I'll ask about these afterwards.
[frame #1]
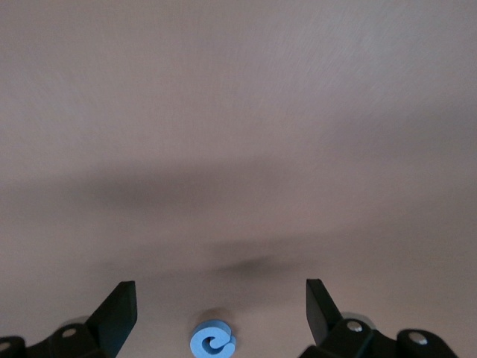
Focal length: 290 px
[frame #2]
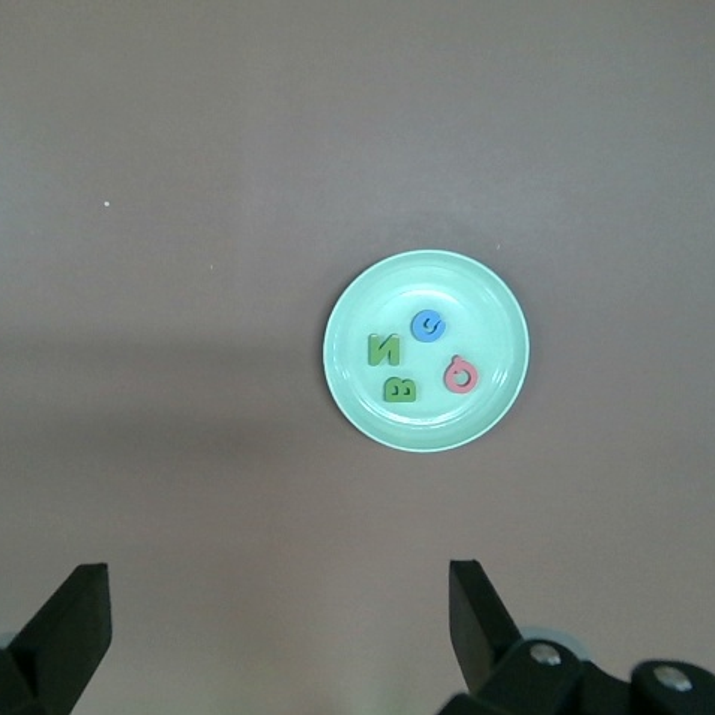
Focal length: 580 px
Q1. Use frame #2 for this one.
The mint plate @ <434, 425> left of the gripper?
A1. Nope.

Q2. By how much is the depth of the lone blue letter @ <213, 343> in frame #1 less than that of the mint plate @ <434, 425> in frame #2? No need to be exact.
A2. 38 cm.

